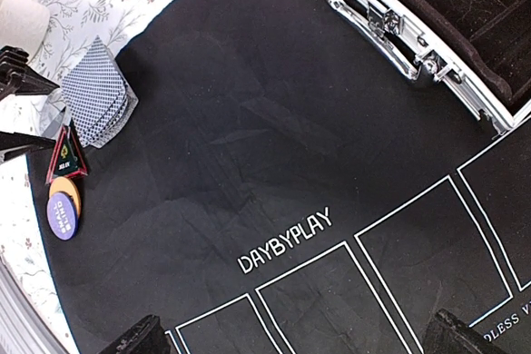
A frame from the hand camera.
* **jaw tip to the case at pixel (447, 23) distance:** 16.3 cm.
